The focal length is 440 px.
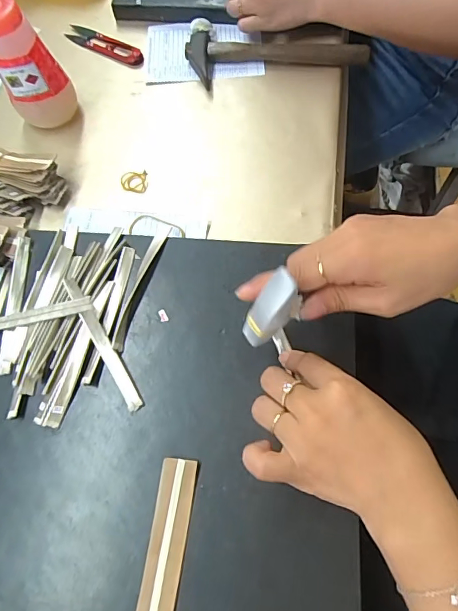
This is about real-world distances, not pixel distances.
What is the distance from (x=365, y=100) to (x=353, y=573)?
21.99 inches

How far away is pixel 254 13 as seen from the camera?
467 mm

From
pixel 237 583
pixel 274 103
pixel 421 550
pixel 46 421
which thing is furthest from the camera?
pixel 274 103

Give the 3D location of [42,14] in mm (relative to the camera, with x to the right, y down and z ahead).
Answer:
(-259, -407, 591)

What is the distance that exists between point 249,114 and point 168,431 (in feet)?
1.14

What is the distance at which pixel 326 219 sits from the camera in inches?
16.56

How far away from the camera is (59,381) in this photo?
1.184ft

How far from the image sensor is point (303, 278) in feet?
0.91

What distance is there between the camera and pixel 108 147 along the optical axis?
1.566 ft

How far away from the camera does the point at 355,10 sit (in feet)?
1.38

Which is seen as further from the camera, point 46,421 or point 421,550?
point 46,421

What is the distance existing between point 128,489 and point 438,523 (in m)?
0.21

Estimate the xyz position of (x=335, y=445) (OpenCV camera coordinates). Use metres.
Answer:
(0.064, 0.082, 0.265)

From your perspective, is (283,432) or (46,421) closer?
(283,432)

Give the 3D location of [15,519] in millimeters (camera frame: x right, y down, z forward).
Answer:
(-150, 150, 336)

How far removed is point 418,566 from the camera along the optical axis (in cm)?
24.6

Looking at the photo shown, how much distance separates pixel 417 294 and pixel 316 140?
10.19 inches

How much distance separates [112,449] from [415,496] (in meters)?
0.21

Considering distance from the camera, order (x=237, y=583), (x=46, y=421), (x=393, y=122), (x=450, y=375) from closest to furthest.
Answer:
(x=237, y=583) < (x=46, y=421) < (x=450, y=375) < (x=393, y=122)

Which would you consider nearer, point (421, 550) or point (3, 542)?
point (421, 550)

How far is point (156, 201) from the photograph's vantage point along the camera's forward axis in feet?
1.46

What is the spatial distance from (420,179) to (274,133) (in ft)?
2.34

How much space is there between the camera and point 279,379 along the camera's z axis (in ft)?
0.97
